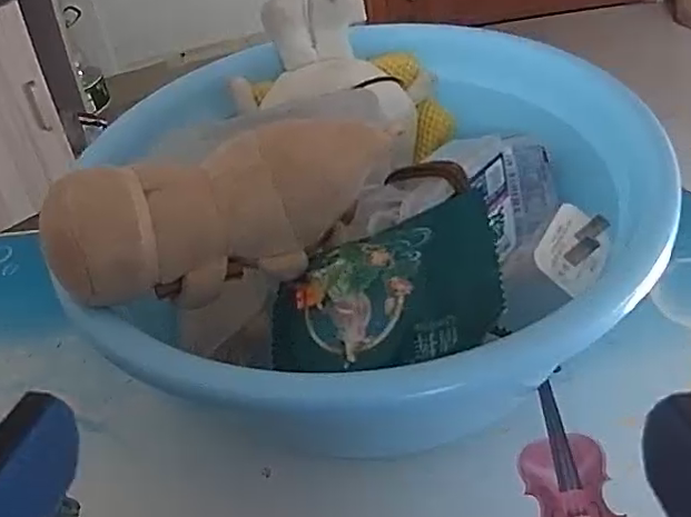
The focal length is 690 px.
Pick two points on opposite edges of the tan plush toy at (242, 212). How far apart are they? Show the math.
Real span ~ 11.5 cm
Endpoints: (46, 259), (380, 180)
Span in the image = sqrt((380 - 46)**2 + (259 - 180)**2) = 343 px
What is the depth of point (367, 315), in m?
0.211
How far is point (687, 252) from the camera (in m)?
0.332
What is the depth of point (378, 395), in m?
0.174
